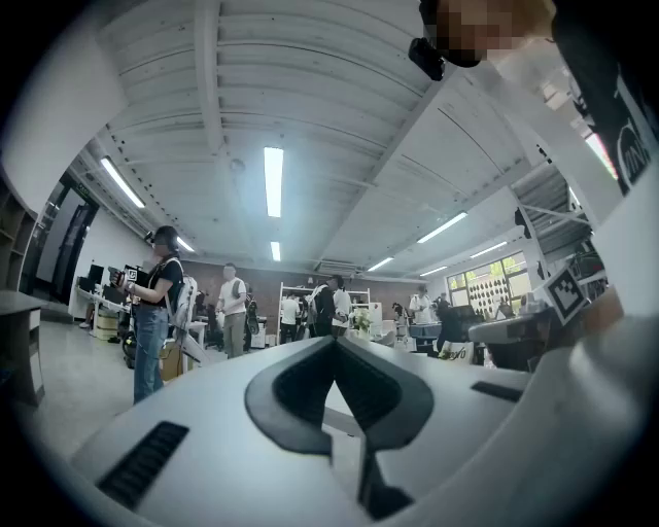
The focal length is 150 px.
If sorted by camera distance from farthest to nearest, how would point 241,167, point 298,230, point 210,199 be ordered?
point 298,230
point 210,199
point 241,167

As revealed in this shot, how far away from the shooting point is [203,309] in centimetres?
364.4

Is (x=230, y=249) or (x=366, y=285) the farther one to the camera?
(x=366, y=285)

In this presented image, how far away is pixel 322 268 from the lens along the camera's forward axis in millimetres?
5153

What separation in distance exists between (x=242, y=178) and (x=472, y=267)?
23.730 feet

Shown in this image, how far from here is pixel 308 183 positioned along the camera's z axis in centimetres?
222.0

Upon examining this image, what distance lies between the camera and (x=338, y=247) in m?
4.29

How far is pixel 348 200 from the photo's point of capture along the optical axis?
8.466 ft

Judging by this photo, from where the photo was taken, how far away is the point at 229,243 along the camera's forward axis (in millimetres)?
3978

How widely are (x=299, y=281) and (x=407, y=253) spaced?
11.875 feet

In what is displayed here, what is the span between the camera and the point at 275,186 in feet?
5.70

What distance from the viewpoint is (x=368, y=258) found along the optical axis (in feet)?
16.95

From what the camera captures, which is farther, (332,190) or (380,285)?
(380,285)

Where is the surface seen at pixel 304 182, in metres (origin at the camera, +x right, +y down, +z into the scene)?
(-0.415, -1.222, 2.199)

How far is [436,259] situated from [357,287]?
3099mm

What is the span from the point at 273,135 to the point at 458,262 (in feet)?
22.06

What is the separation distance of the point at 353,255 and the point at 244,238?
3.16 meters

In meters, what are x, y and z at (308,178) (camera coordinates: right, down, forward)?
(-0.343, -1.251, 2.130)

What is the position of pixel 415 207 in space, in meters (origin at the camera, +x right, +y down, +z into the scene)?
(1.597, -1.055, 2.661)

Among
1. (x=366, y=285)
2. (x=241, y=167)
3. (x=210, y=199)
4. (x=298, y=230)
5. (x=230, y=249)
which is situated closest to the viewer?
(x=241, y=167)

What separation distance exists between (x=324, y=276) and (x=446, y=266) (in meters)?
4.51

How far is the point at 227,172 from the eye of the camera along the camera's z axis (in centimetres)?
176.1

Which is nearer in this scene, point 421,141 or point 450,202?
point 421,141
